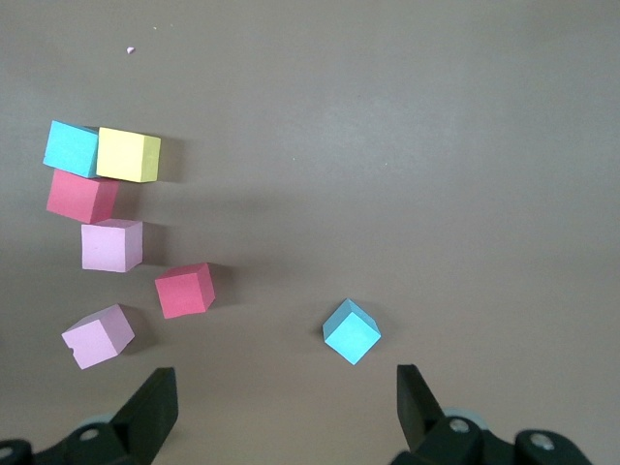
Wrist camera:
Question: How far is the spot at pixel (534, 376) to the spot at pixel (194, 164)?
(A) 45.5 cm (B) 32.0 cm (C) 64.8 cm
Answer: C

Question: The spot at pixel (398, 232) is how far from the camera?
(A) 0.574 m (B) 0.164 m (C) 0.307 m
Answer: A

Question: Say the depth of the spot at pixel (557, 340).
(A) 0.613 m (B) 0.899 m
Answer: A

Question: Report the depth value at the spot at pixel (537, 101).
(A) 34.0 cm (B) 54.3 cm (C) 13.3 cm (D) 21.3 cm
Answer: B

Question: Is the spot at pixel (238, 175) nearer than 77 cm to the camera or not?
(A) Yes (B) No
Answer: A

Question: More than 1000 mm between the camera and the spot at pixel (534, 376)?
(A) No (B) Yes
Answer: A

